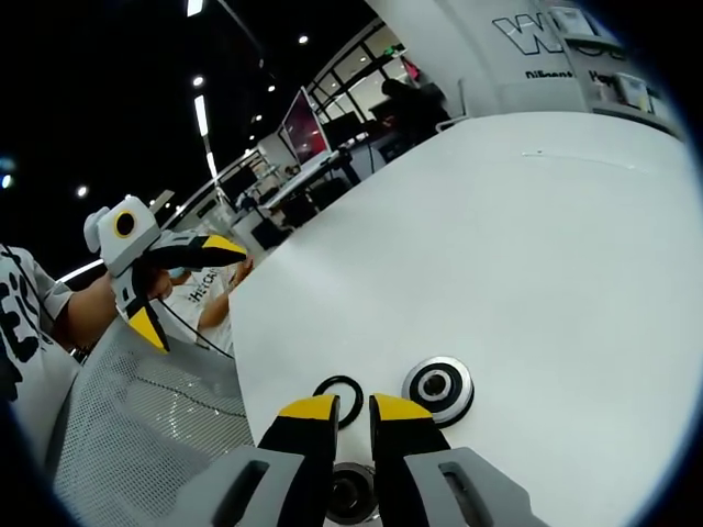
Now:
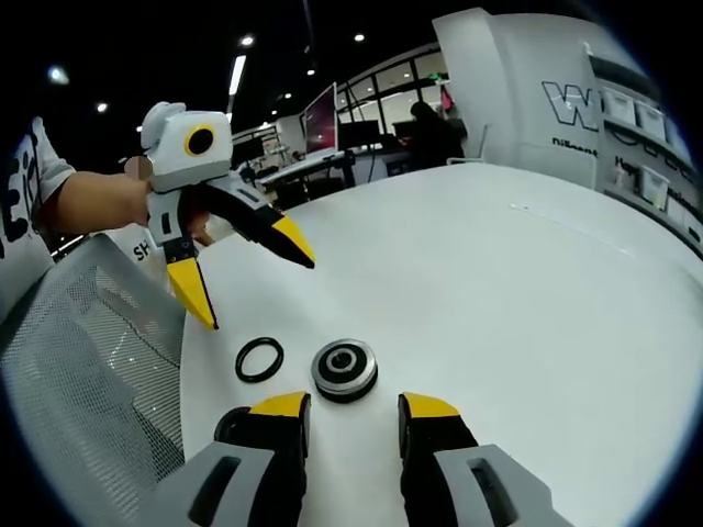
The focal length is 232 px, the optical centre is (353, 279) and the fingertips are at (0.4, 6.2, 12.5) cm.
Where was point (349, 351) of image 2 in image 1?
[441, 373]
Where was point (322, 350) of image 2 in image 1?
[409, 377]
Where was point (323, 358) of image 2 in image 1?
[413, 386]
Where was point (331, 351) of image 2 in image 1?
[420, 376]
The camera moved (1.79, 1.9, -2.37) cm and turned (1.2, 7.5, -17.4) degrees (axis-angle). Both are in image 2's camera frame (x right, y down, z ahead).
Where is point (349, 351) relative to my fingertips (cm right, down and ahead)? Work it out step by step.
In image 1: (441, 373)
Lens distortion: too large to triangulate
Depth by eye ≈ 14.5 cm
Right of the camera ≈ -0.3 cm
Down from the camera ≈ 4.7 cm
Offset = (right, down, depth) - fingertips = (-0.3, 4.7, 14.5) - (0.4, 6.2, 12.5) = (-0.7, -1.5, 2.0) cm
Between the fingers? no
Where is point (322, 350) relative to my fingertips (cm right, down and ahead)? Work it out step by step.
In image 1: (409, 377)
Lens distortion: too large to triangulate
Depth by eye ≈ 15.4 cm
Right of the camera ≈ -2.2 cm
Down from the camera ≈ 5.0 cm
Offset = (right, down, depth) - fingertips = (-2.2, 5.0, 15.4) - (0.4, 6.2, 12.5) = (-2.6, -1.2, 2.9) cm
Between the fingers? no
